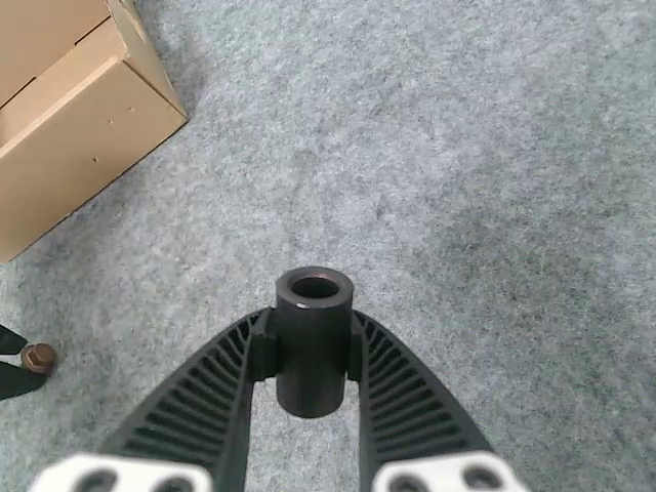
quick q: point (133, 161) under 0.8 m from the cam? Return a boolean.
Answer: true
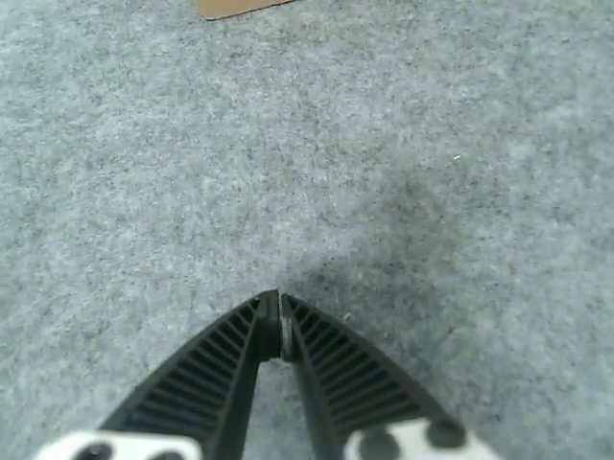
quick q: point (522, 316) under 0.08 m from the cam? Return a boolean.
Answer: false
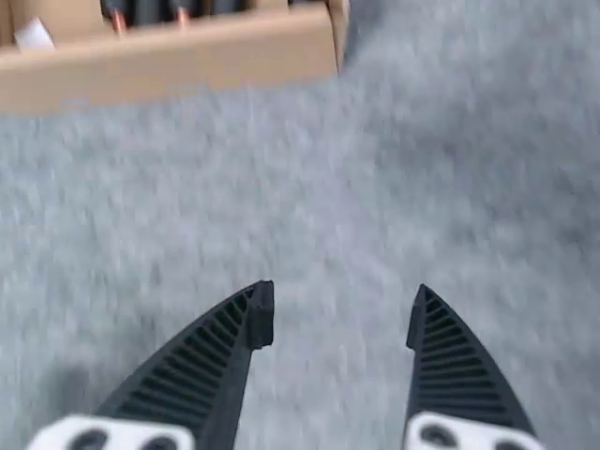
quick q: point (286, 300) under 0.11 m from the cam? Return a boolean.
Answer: false
